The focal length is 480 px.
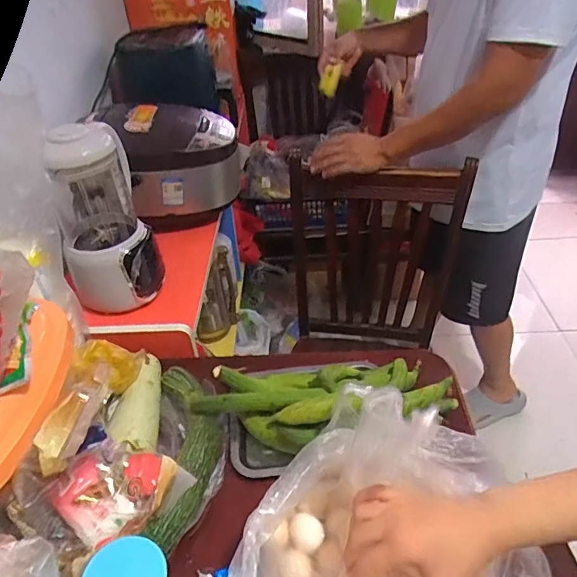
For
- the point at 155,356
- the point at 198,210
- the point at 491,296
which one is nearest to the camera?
the point at 155,356

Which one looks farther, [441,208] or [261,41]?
[261,41]

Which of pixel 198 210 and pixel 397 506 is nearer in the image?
pixel 397 506

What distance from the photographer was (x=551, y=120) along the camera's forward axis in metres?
0.93

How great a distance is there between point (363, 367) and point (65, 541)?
0.48m

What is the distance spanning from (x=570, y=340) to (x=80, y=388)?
70.64 inches

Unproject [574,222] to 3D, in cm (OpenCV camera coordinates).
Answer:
(138.0, -31.7, 230.3)

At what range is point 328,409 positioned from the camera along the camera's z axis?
635 mm

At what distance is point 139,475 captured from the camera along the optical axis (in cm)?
59.0

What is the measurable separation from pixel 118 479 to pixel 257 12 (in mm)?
1669

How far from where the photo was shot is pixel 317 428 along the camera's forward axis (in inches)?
25.85

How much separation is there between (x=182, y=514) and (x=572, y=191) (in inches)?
96.24

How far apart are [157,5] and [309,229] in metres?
0.86

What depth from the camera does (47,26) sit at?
107.3cm

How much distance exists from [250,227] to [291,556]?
3.803 feet

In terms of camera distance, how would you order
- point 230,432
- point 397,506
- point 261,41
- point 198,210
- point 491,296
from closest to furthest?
point 397,506
point 230,432
point 198,210
point 491,296
point 261,41

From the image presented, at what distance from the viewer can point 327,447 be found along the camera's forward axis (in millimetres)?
576

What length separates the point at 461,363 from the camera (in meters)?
1.70

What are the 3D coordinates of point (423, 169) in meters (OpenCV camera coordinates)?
(0.287, -0.252, 1.009)

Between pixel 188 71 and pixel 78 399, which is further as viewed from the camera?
pixel 188 71

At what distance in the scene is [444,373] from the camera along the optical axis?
0.81 meters

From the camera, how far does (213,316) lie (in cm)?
127.9

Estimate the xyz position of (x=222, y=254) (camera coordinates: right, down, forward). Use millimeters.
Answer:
(-169, -87, 1218)
